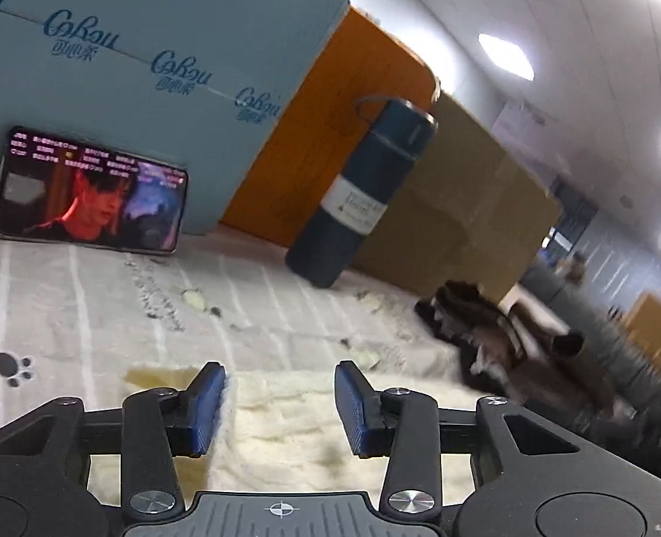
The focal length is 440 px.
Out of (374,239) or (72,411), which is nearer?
(72,411)

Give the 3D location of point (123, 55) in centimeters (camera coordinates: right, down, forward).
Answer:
(-13.7, -14.6, 25.1)

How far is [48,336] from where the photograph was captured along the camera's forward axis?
0.608 ft

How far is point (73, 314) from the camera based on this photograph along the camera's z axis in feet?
0.684

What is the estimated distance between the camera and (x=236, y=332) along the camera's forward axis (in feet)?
0.934

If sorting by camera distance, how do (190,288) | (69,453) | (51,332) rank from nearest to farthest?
(69,453)
(51,332)
(190,288)

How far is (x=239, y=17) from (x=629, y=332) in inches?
86.78

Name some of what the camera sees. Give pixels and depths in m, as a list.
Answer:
- orange board [330,112]: 0.455 m
- dark blue flask [358,201]: 0.456 m
- phone [90,198]: 0.277 m
- blue board [45,6]: 0.190 m
- cream knit sweater [282,443]: 0.215 m

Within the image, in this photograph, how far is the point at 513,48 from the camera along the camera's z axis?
3882 mm

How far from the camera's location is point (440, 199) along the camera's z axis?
61.8cm

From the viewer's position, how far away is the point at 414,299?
2.224 ft

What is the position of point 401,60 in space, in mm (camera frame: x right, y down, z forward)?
(82, -228, 448)

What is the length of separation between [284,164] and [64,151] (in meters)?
0.257

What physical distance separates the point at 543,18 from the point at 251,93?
3.673 meters

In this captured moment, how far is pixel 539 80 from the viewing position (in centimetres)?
414.0

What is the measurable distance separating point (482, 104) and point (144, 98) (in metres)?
5.864

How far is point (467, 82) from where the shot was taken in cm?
503.3

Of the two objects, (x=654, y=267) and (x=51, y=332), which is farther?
(x=654, y=267)
